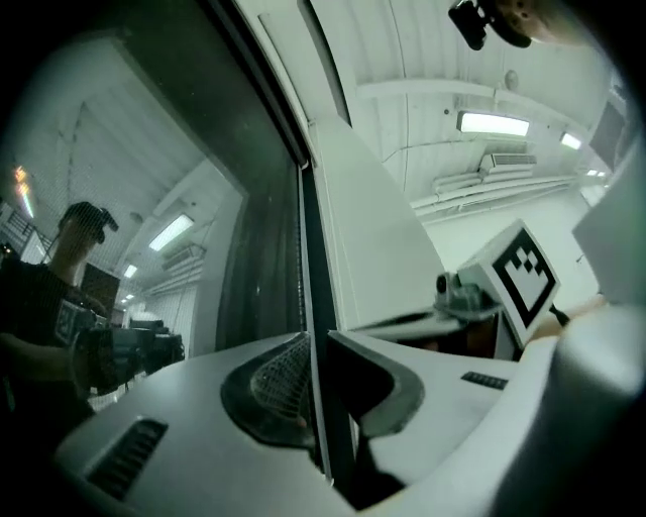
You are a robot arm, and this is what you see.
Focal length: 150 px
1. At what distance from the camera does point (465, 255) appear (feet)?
5.3
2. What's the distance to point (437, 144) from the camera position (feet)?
4.3
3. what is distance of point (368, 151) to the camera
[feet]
1.7
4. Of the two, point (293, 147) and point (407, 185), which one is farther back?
point (407, 185)
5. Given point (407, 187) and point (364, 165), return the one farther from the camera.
point (407, 187)
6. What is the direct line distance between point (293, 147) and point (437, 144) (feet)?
6.4
